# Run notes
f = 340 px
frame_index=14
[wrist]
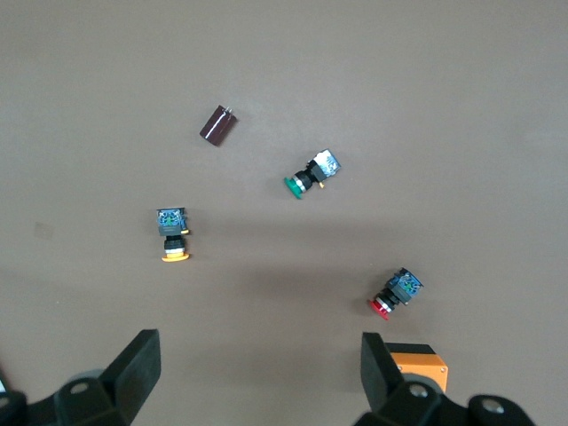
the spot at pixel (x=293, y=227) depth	20.7 in
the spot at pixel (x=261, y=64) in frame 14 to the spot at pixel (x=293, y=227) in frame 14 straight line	9.6 in
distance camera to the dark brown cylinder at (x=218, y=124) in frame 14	19.0 in
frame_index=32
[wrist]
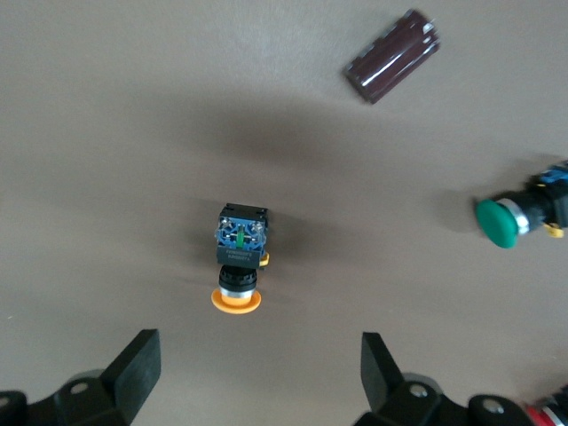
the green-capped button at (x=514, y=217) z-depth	9.2 in
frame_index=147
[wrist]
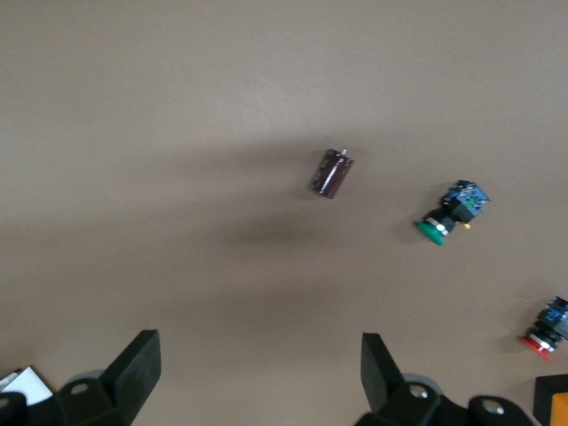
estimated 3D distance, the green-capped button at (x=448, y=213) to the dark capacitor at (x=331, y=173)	5.8 in
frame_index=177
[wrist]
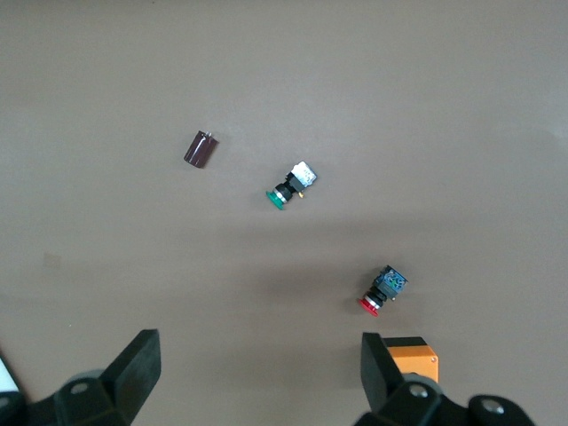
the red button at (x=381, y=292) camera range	21.4 in
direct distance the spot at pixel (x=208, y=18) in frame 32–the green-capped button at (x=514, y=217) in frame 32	9.6 in
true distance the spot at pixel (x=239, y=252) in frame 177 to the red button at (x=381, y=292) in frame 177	9.3 in
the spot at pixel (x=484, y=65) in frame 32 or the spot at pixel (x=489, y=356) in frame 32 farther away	The spot at pixel (x=489, y=356) in frame 32
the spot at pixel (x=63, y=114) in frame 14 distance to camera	19.9 in
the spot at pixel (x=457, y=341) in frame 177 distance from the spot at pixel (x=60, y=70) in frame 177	30.8 in
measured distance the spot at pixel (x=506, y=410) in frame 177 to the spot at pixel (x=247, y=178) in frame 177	19.1 in
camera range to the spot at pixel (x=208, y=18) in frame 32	8.6 in
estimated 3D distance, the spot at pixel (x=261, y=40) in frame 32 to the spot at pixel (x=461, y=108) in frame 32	5.6 in
